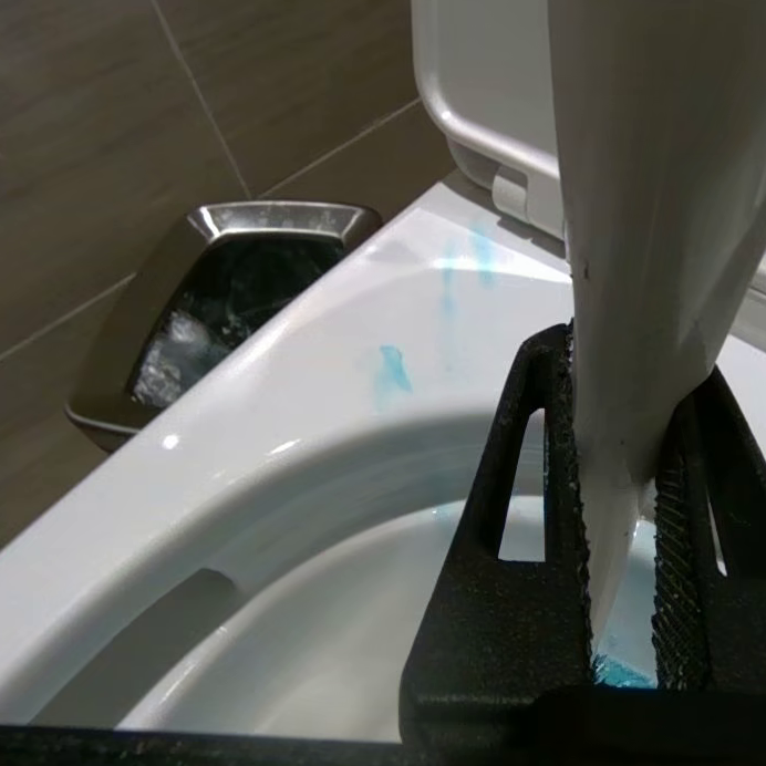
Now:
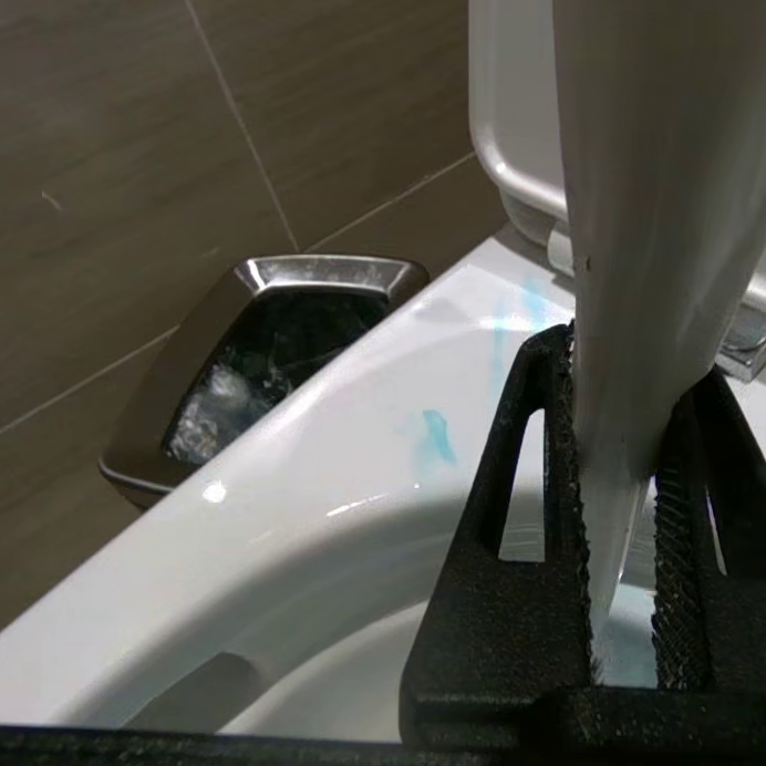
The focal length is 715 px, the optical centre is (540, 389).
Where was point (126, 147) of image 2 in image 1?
[70, 94]
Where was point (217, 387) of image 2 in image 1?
[177, 334]
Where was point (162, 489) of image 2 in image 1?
[128, 432]
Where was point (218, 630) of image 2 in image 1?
[199, 549]
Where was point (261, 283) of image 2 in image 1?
[216, 231]
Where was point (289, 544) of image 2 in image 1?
[261, 469]
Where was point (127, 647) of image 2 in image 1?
[117, 564]
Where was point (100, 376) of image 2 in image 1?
[57, 326]
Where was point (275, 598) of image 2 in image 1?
[249, 519]
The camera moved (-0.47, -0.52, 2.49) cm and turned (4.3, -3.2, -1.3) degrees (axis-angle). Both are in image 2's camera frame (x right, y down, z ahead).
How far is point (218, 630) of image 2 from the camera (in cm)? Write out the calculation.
In image 1: (199, 549)
Lens distortion: small
Corrected for the turn = (199, 549) rotated by (-4.3, 3.2, 1.3) degrees = (237, 594)
Parallax in y = 594 - 630 = -36 px
Pixels from centre = 594 - 389 = 205 px
Depth = (focal length × move down - pixels from centre × move ahead) / parallax = (715 × (-0.52) - 205 × 2.49) / (-36) = (-371.8 - 510.45) / (-36) = -882.25 / (-36) = 24.5 cm
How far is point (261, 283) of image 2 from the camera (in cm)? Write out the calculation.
In image 1: (216, 231)
Lens distortion: small
Corrected for the turn = (216, 231) rotated by (-4.3, 3.2, 1.3) degrees = (270, 283)
Parallax in x = 270 - 261 = 9 px, too small to triangulate
Estimated depth ≈ 52.7 cm
